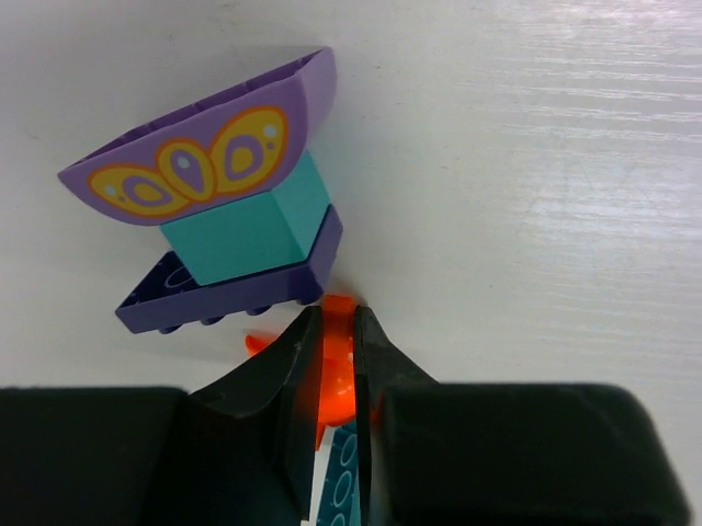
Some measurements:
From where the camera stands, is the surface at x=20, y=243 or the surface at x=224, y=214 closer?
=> The surface at x=224, y=214.
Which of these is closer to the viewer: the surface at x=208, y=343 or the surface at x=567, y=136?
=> The surface at x=567, y=136.
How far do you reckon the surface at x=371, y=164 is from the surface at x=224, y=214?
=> About 1.7 inches.
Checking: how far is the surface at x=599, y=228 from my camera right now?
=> About 4.7 inches.
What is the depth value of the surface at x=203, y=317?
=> About 4.7 inches.
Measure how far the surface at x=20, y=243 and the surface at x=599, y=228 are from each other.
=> About 7.8 inches.
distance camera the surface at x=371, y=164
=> About 4.7 inches.
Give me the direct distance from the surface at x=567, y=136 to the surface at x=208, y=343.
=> About 5.8 inches.
